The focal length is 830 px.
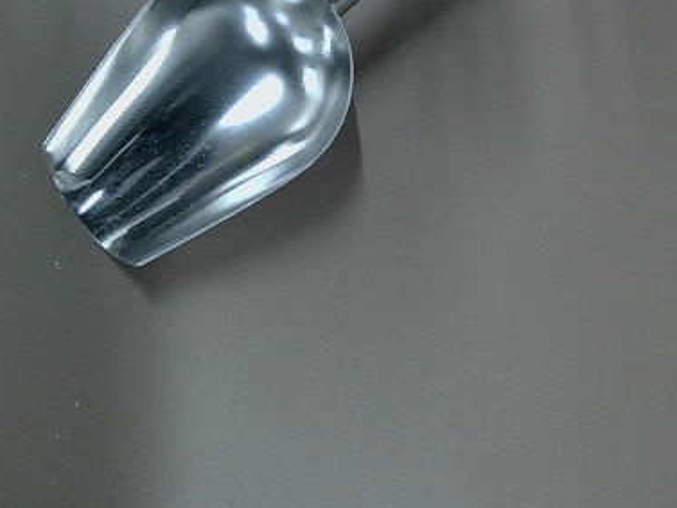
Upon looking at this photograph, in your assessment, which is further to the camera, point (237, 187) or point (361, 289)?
point (361, 289)

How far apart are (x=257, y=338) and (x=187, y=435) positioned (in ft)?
0.170

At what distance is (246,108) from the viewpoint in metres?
0.343

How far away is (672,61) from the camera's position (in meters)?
0.378

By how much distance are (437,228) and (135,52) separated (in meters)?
0.152

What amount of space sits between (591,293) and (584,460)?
0.235 feet

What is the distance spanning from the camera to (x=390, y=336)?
372 mm

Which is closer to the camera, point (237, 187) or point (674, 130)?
point (237, 187)

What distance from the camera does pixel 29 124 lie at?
0.366 metres

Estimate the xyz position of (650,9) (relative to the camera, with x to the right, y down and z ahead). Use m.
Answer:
(0.141, -0.111, 0.378)

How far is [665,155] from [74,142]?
25.9 cm

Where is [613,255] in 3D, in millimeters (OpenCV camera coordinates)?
(120, 0, 377)

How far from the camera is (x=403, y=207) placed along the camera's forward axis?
37.3cm

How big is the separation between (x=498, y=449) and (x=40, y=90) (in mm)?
259

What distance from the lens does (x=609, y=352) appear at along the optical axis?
376 millimetres

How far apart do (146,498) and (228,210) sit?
0.430 ft

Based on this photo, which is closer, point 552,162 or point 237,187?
point 237,187

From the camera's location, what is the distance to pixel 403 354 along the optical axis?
1.222ft

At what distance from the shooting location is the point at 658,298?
37.7cm

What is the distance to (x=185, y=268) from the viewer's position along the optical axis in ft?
1.208

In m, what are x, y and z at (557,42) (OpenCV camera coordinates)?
(0.099, -0.096, 0.376)
